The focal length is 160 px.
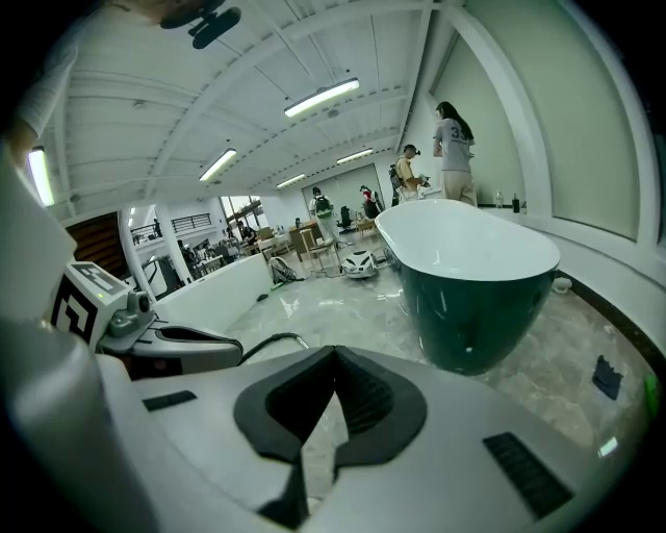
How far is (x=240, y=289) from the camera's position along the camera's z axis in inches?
70.63

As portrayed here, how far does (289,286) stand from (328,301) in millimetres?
934

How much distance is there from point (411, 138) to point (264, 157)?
387.2 centimetres

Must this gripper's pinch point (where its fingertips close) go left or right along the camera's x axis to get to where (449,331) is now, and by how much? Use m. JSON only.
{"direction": "right", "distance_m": 0.365}

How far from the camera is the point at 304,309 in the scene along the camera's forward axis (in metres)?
1.475

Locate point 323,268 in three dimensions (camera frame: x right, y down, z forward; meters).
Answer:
(-0.186, 0.017, 2.545)

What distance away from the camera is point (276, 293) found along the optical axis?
2134 millimetres

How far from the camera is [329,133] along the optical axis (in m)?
3.274

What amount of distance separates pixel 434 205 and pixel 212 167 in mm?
3819

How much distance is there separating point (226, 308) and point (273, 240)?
3.138 meters

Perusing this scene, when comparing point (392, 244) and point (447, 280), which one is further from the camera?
point (392, 244)

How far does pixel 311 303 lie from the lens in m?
1.553

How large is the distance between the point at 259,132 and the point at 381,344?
395.0 centimetres

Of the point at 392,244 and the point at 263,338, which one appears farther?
the point at 263,338

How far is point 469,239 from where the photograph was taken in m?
0.792

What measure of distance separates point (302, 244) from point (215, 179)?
10.415ft

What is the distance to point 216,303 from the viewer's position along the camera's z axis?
57.33 inches

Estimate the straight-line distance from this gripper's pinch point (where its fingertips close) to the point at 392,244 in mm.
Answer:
613

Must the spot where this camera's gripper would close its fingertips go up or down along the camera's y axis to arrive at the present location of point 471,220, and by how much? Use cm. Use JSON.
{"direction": "up", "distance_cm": 35.2}

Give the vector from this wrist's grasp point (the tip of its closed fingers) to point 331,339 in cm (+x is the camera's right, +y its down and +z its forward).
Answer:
(-1.3, 42.6, 87.1)

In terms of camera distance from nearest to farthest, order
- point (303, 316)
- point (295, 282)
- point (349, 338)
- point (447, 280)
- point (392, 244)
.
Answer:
point (447, 280), point (392, 244), point (349, 338), point (303, 316), point (295, 282)

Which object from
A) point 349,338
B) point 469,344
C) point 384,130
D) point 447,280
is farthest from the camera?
point 384,130

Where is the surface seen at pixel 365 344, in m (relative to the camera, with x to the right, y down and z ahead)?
(0.184, 0.454, 0.861)

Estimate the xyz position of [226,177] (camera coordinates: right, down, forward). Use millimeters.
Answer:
(-3001, -2488, 3500)

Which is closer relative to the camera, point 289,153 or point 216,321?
point 216,321

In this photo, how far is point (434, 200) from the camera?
1.154 meters

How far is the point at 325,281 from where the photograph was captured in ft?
6.657
